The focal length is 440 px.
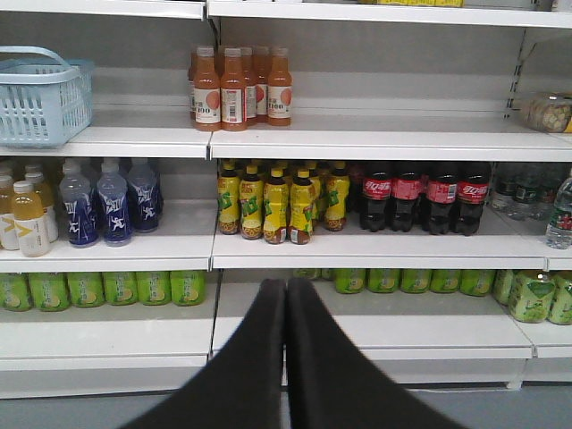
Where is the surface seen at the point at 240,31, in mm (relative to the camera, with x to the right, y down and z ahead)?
(-125, -481, 1259)

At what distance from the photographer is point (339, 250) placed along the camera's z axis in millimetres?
1181

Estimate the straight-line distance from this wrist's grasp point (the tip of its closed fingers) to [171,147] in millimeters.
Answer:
935

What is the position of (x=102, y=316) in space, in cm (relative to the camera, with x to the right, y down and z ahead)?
(-52.9, 33.6, 129.3)

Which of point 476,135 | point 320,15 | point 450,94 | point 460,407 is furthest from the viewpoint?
point 450,94

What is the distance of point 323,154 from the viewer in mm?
1033

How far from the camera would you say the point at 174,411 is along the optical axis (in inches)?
2.41

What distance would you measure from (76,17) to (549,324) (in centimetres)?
161.0

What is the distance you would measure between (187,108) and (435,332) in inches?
38.38

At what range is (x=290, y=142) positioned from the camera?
1.044 metres

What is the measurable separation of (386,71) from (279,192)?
1.685 feet

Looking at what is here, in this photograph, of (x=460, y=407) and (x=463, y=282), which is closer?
(x=460, y=407)

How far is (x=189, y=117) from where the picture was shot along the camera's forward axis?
1.241 m

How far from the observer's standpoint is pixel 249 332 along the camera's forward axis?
0.288ft

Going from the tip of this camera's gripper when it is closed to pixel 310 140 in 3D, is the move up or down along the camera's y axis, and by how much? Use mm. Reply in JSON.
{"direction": "up", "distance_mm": 175}

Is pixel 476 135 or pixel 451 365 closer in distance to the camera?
pixel 476 135

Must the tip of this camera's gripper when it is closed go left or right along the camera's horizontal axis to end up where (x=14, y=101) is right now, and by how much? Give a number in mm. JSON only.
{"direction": "left", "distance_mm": 537}

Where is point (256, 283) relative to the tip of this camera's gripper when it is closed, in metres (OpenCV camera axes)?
(-0.096, 0.245, 1.346)

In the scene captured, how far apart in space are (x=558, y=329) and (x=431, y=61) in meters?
0.874

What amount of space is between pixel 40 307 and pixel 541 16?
4.859 ft

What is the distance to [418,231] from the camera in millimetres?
1301

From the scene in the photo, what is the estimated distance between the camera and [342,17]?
907 mm

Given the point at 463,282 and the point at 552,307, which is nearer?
the point at 552,307

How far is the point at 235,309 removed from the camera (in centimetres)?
133.9

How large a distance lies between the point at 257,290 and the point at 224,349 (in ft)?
4.535

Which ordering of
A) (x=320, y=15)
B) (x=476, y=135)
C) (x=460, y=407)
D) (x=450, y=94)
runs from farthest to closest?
(x=450, y=94) > (x=460, y=407) > (x=476, y=135) > (x=320, y=15)

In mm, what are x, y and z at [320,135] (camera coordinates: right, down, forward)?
(89, -165, 1111)
